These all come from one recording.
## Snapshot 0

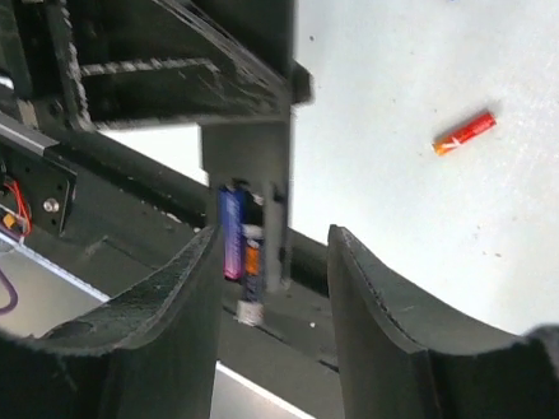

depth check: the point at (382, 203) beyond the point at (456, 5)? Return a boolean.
True

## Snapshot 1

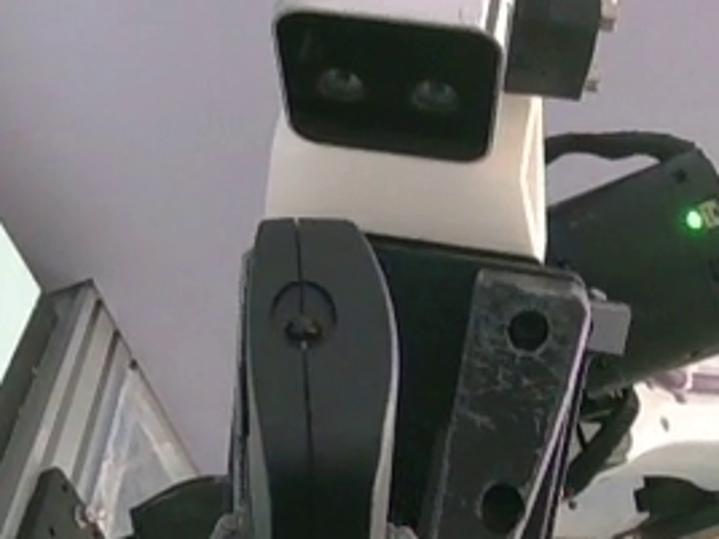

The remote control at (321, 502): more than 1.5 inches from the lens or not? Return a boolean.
True

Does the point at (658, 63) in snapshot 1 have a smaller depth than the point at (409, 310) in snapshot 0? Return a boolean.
False

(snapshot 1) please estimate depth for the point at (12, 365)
25.7 inches

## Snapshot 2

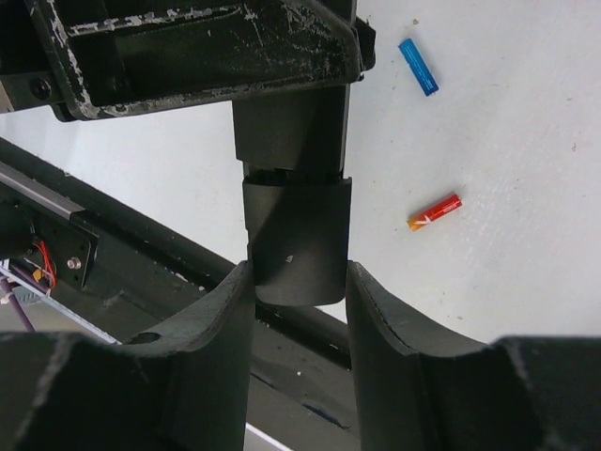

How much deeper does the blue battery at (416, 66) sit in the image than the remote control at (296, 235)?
5.0 inches

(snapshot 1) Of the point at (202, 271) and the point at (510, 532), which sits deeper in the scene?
The point at (202, 271)

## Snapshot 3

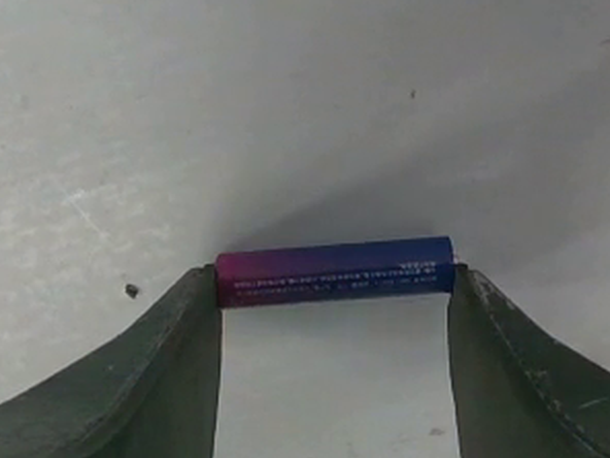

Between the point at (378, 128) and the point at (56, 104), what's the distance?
2.2 inches

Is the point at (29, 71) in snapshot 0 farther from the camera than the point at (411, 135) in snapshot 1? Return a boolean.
False

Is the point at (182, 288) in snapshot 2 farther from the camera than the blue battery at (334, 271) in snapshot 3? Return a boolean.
True

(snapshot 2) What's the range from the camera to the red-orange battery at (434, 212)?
11.2 inches

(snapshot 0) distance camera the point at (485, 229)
14.1 inches

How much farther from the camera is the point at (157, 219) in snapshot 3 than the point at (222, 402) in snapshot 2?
2.7 inches

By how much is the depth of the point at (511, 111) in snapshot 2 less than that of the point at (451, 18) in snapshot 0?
2.3 inches

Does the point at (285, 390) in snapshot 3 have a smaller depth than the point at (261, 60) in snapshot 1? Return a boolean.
True

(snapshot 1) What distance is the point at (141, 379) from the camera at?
32.9 inches

